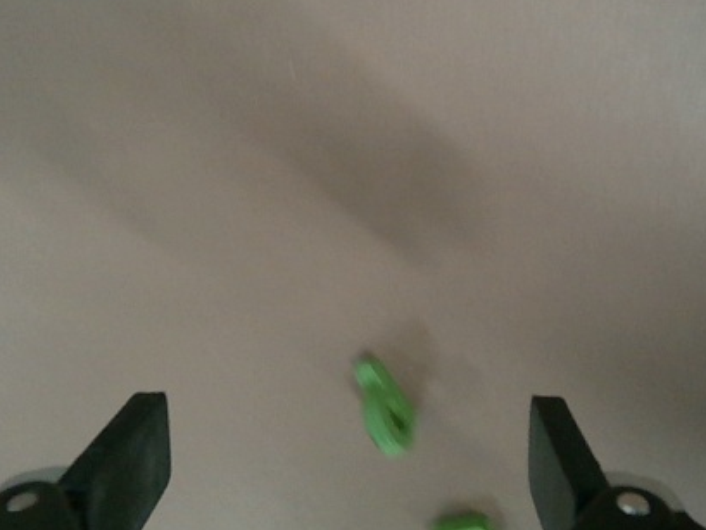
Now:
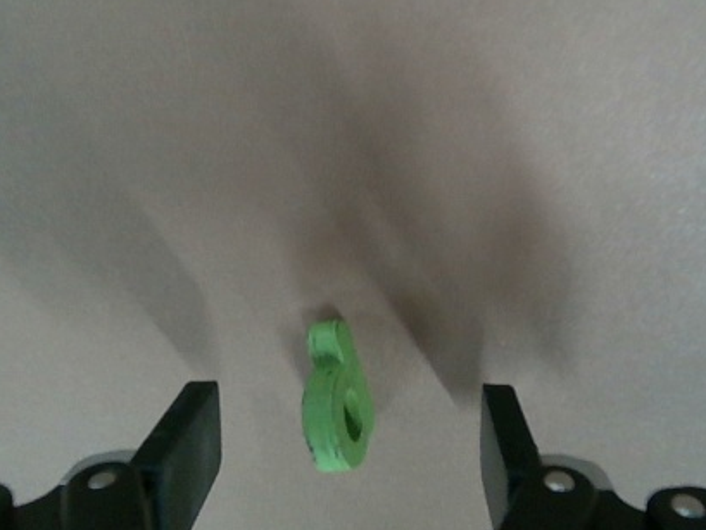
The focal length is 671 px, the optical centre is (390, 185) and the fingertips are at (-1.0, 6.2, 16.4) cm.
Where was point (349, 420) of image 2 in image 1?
[395, 419]
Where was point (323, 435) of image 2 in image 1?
[380, 431]
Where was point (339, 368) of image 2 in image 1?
[380, 388]
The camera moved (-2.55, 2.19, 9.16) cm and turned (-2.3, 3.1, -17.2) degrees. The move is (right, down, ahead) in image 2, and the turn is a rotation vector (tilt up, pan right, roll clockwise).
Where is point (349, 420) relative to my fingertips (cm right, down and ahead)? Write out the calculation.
Match in image 1: (395, 419)
Lens distortion: small
Without the rotation = (395, 419) rotated by (2.3, -3.1, 17.2) degrees = (295, 376)
Parallax in x = 295 - 349 = -54 px
Pixels from centre = 295 - 390 = -95 px
Depth = (focal length × move right - pixels from centre × move ahead) / parallax = (671 × (-2.55) - (-95) × 9.16) / (-54) = (-1711.05 - (-870.2)) / (-54) = -840.85 / (-54) = 15.6 cm
Right of the camera = (x - centre x) × depth / focal length = (349 - 390) × 15.6 / 671 = -1.0 cm
Down from the camera = (y - centre y) × depth / focal length = (420 - 185) × 15.6 / 671 = 5.5 cm
From the fingertips = (right, down, depth) - fingertips = (-1.0, 5.5, 15.6) - (-1.0, 6.2, 16.4) = (0.0, -0.7, -0.8) cm
Would the fingertips close on that exact spot? yes
